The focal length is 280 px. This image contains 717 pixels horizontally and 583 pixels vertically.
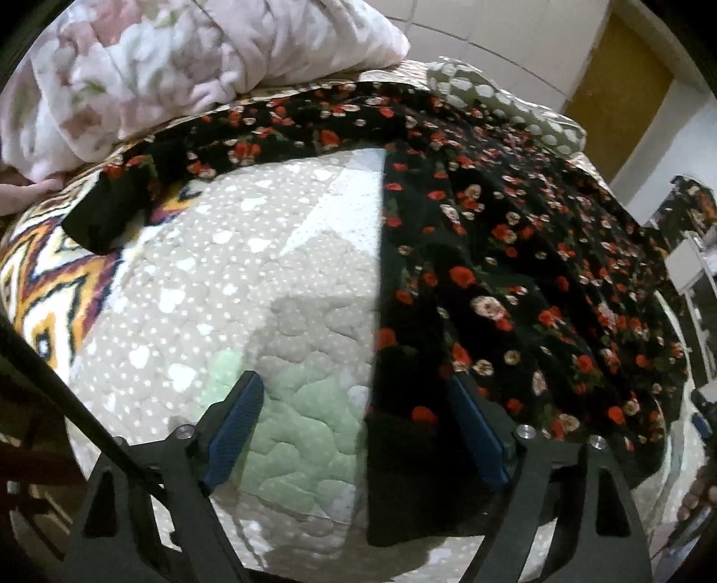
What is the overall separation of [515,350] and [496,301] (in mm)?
29

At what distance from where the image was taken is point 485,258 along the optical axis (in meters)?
0.196

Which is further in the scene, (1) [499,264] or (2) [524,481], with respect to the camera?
(1) [499,264]

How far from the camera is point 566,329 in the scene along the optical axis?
0.158 m

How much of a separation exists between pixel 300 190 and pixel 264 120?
0.384 feet

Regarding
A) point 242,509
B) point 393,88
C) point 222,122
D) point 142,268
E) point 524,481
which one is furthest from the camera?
point 393,88

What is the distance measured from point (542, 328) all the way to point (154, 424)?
230mm

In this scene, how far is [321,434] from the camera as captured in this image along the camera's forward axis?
107mm

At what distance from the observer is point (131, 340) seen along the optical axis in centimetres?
10.4

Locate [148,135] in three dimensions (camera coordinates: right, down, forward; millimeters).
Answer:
(-268, -212, 230)

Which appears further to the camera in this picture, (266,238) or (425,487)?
(266,238)

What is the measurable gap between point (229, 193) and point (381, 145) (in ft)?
0.534

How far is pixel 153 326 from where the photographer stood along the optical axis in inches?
4.43

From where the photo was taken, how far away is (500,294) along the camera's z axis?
0.559 feet

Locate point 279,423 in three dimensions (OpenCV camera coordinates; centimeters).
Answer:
(-3.3, 5.3, 10.6)

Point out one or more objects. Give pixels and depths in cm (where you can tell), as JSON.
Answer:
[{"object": "pink floral comforter", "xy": [170, 67]}, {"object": "quilted spread", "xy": [251, 287], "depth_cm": 14.2}, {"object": "floral garment", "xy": [515, 268], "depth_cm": 19.1}]

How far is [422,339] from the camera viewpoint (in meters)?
0.127

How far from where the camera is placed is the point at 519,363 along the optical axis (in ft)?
0.399
